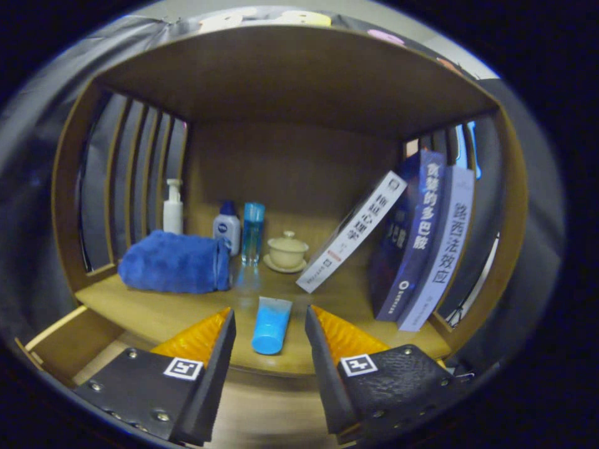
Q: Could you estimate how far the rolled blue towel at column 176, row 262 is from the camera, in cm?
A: 23.7 centimetres
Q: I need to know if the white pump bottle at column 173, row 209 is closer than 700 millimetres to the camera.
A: Yes
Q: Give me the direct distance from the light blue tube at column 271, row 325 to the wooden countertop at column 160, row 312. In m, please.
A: 0.148 metres
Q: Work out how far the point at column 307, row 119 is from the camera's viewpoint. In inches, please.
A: 15.2 inches
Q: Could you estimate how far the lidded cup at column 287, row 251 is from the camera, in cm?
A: 36.5 centimetres
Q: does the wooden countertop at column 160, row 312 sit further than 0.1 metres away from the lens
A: Yes
